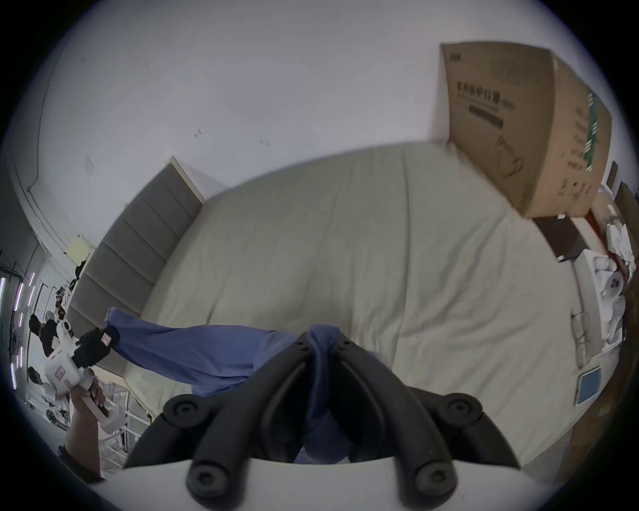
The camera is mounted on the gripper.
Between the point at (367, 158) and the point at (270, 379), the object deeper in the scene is the point at (367, 158).
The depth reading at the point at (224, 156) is 876 mm.
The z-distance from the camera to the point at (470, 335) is 251 mm.
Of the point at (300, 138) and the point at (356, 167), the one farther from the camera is the point at (300, 138).
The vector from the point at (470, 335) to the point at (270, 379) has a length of 359 mm.
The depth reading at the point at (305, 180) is 746 mm.
